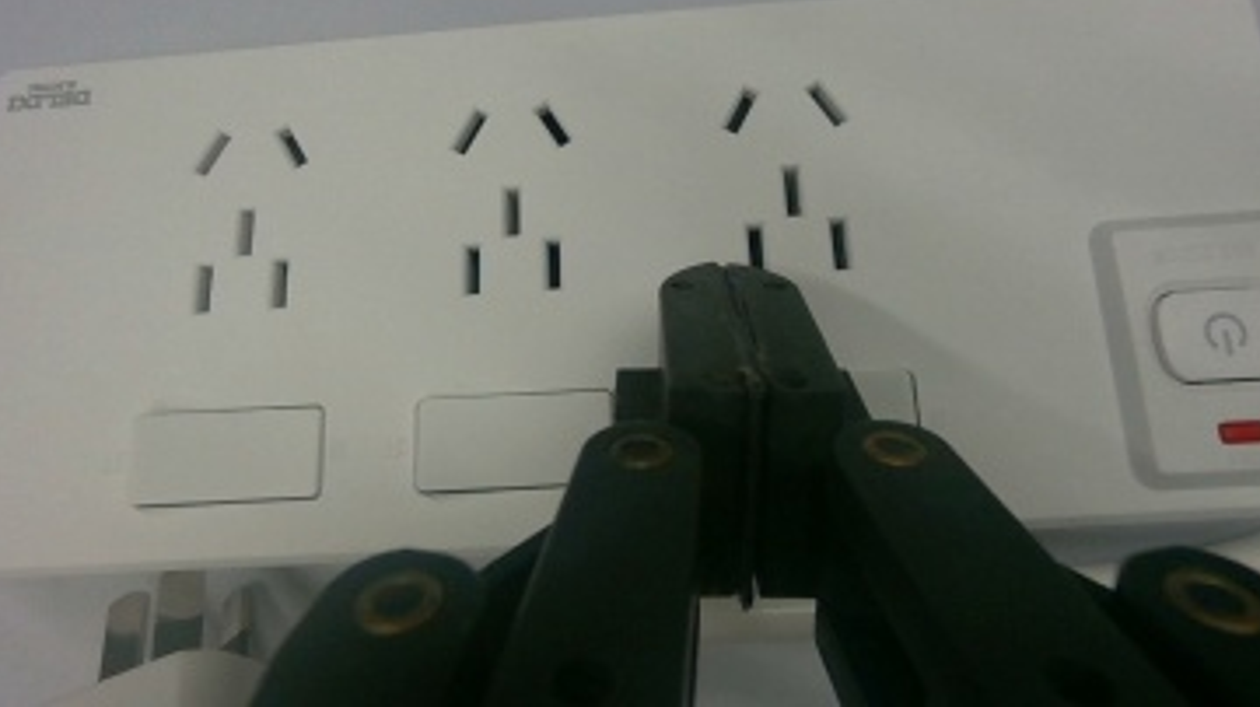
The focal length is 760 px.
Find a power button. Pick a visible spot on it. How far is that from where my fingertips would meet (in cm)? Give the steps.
Where the fingertips would meet: at (717, 330), depth ≈ 11.2 cm
Power button: at (1226, 337), depth ≈ 10.6 cm
Ahead = object depth − fingertip depth = 10.6 − 11.2 = -0.6 cm
Right of the fingertips ≈ 7.1 cm
Down from the fingertips ≈ 0.1 cm
Straight-line distance = √(ahead² + right² + down²) = √((-0.6)² + 7.1² + 0.1²) = 7.1 cm
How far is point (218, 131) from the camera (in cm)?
12.8
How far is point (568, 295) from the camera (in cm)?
11.7
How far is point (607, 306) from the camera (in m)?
0.116
